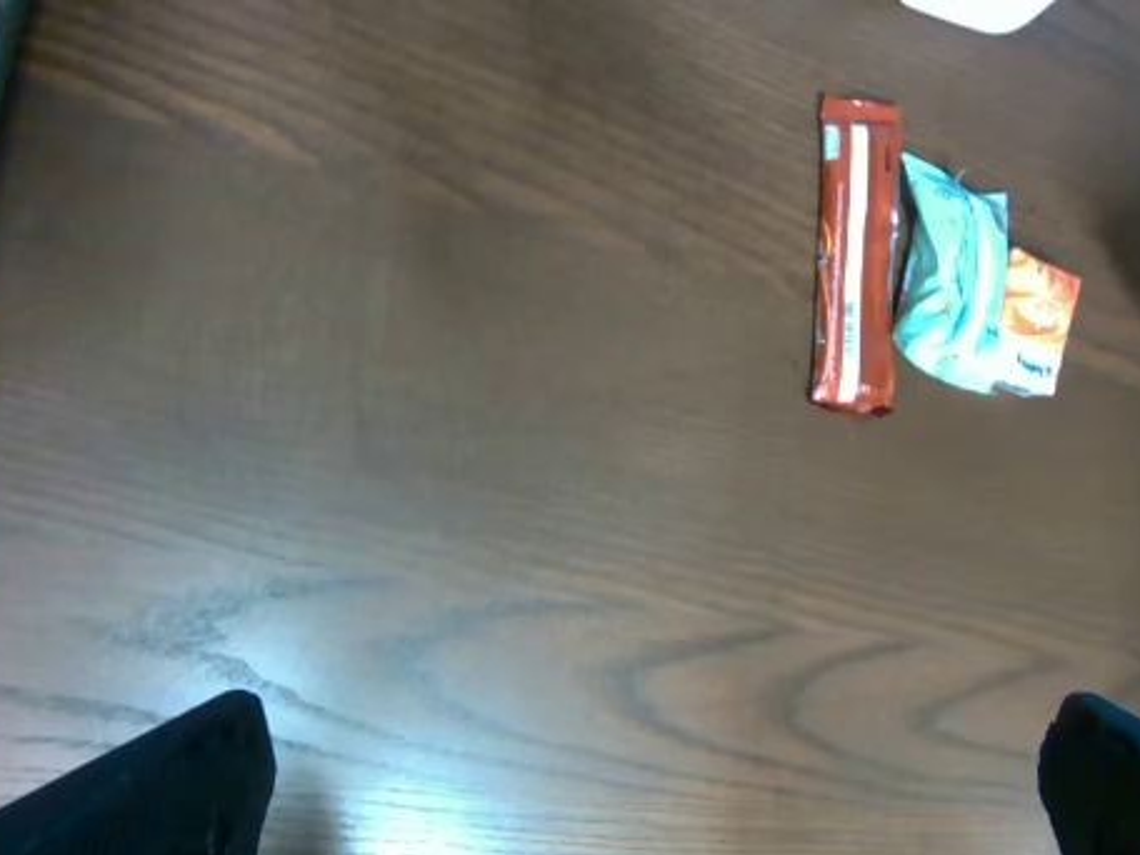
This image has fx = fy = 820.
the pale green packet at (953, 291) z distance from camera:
45 cm.
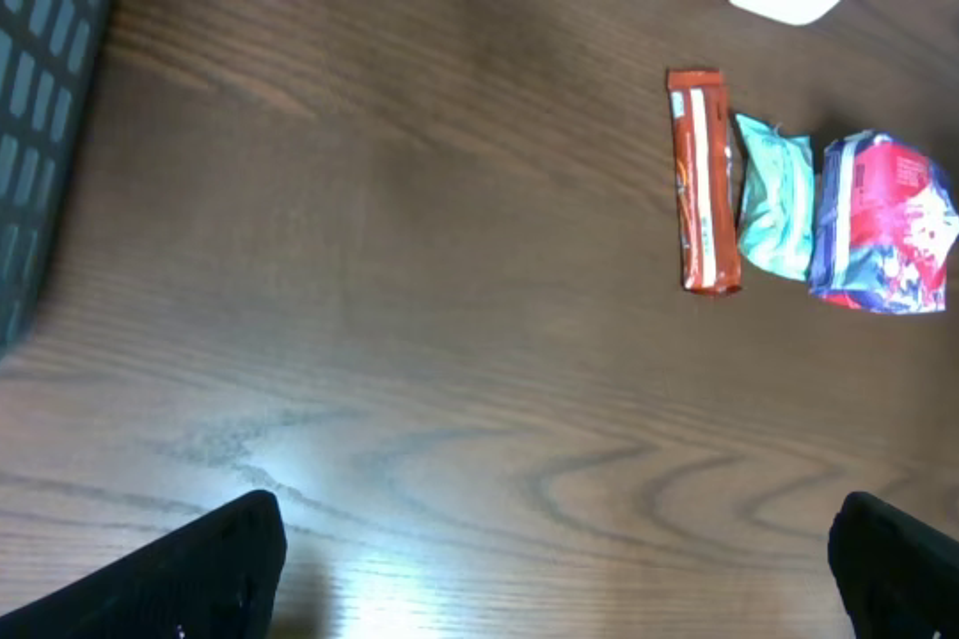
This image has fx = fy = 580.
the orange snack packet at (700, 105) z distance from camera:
45 cm.
